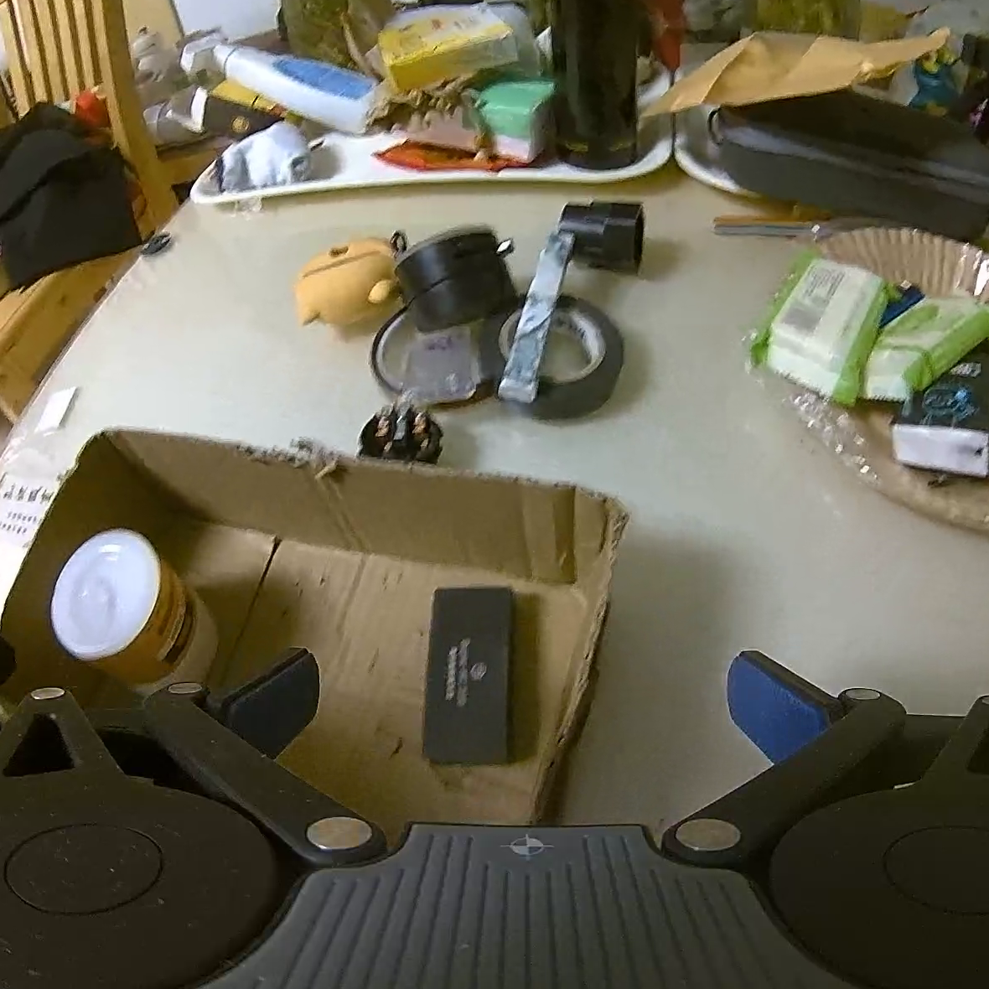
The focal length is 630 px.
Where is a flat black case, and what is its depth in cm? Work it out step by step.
Position in the image: (467, 676)
Endpoints: (424, 675), (509, 677)
Size in the image = sqrt((509 - 424)**2 + (677 - 675)**2) = 85 px
Actual size ~ 3.2 cm
Depth = focal length * actual size / size in the image = 630 * 3.2 / 85 = 23.7 cm
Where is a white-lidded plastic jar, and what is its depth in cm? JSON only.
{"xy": [113, 602], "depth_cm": 20.3}
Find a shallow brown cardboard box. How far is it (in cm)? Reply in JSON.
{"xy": [399, 509], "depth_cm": 23.3}
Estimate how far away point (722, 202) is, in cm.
40.3
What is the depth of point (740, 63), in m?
0.328
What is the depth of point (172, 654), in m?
0.219
